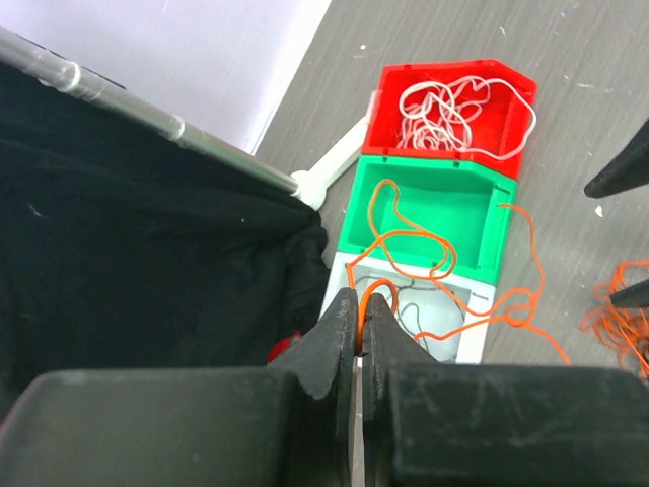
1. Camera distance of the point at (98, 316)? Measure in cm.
37.1
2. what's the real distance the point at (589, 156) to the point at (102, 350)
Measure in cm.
51.5
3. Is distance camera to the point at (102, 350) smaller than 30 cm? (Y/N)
N.
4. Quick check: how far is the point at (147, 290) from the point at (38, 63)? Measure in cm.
20.5
